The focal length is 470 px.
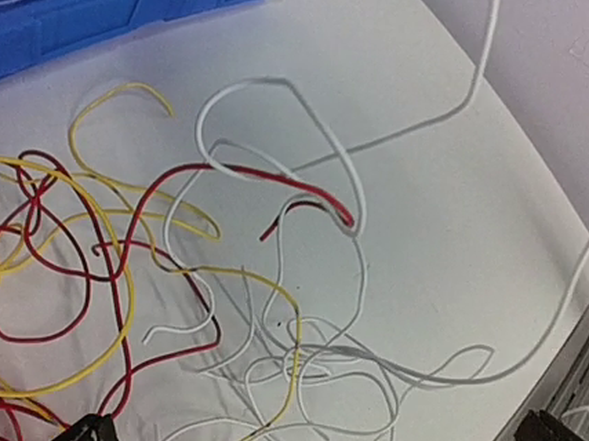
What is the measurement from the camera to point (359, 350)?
26.5cm

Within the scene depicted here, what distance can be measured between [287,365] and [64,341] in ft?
0.370

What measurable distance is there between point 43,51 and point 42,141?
0.164 feet

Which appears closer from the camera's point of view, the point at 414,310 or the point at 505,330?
the point at 414,310

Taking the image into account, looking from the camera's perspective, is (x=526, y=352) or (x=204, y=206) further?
(x=526, y=352)

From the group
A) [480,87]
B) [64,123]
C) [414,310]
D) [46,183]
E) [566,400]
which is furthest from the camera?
[480,87]

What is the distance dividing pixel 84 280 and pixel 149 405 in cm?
6.6

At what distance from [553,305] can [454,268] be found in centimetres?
13.8

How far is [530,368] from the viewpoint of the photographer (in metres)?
0.332

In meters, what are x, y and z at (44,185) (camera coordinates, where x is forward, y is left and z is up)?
(0.213, 0.125, 0.017)

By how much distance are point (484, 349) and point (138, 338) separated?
0.241 meters

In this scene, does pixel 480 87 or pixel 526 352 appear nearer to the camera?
pixel 526 352

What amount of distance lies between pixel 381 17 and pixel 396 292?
0.352 meters

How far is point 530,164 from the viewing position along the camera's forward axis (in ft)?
1.675

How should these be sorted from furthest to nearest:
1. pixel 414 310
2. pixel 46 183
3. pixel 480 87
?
pixel 480 87
pixel 414 310
pixel 46 183

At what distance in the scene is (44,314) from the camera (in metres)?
0.190

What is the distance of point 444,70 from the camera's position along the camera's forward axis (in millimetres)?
513

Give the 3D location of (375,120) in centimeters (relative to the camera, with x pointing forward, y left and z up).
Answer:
(38.8, -6.9, 8.5)

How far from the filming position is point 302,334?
0.253 meters

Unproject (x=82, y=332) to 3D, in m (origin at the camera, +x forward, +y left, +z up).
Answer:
(0.195, 0.097, -0.051)

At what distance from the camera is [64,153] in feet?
0.765

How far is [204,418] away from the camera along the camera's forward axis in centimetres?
20.4

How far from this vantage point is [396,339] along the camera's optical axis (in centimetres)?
28.2
